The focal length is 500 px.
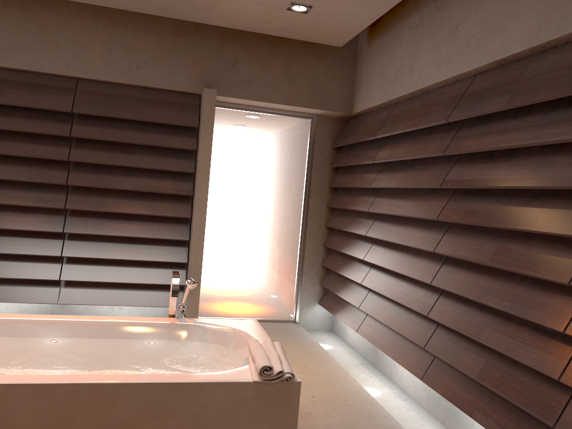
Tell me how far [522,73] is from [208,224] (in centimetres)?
292

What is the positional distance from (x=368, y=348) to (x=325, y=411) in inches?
50.8

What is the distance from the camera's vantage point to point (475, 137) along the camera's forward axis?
2.64 meters

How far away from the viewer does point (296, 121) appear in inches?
184

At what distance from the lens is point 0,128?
3.75 m

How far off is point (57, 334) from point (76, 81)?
2354 millimetres

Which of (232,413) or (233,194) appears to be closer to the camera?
(232,413)

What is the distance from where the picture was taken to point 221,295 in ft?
15.1

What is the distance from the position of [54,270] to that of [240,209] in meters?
1.64

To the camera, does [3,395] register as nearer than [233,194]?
Yes

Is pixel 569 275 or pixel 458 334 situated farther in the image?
pixel 458 334

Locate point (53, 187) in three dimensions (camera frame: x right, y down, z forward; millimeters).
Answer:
(-1844, -215, 3936)

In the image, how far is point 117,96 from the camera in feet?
13.2

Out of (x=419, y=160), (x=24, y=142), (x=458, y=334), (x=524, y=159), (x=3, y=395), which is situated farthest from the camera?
(x=24, y=142)

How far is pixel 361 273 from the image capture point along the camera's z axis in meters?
3.93

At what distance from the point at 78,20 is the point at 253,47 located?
4.62 feet

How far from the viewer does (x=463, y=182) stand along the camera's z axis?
266cm

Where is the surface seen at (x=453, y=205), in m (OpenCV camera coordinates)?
(0.94, -0.05, 2.79)

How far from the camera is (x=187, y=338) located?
255 cm

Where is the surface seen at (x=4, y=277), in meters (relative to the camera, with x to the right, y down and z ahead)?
(-2.16, 0.49, 3.81)

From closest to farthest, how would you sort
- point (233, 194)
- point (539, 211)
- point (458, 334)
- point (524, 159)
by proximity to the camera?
point (539, 211)
point (524, 159)
point (458, 334)
point (233, 194)

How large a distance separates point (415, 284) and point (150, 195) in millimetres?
2255

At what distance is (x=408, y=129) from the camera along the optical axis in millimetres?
3285
